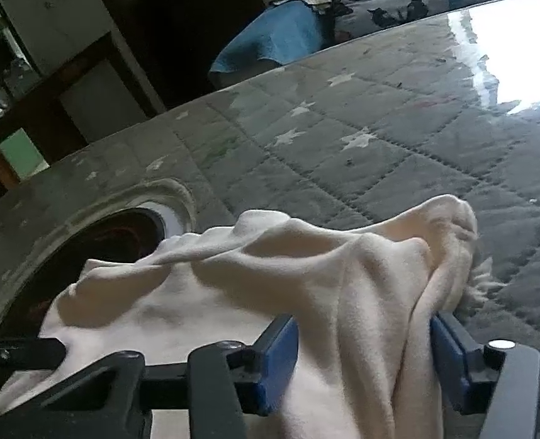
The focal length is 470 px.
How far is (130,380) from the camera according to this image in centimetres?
8.5

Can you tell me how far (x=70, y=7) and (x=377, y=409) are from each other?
298.8 cm

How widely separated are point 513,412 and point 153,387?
0.225ft

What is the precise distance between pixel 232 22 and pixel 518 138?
7.952 feet

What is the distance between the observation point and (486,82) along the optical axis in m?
0.297

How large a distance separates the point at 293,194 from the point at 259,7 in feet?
6.673

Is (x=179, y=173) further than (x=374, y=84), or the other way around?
(x=179, y=173)

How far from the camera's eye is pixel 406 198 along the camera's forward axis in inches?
9.80

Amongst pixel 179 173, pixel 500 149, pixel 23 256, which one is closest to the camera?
pixel 500 149

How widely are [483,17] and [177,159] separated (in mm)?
336

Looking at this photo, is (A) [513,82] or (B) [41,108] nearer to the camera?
(A) [513,82]

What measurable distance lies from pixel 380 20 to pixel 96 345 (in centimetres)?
150.0

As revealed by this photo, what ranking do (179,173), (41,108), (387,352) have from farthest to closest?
(41,108) > (179,173) > (387,352)

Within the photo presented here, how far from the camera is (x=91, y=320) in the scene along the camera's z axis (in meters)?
0.292

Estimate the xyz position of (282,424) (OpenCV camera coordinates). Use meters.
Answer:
(0.002, 0.062, 0.132)

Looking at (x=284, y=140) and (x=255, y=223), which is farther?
(x=284, y=140)

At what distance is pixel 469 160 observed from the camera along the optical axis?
0.244 meters

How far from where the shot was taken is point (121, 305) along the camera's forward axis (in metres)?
0.284

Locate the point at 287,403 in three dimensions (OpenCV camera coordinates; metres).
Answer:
(0.004, 0.057, 0.138)

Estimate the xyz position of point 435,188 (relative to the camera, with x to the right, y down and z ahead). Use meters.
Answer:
(0.090, -0.017, 0.242)

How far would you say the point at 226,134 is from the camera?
0.454m

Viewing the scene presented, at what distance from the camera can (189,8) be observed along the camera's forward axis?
2.478m

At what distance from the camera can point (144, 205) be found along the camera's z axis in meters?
0.435
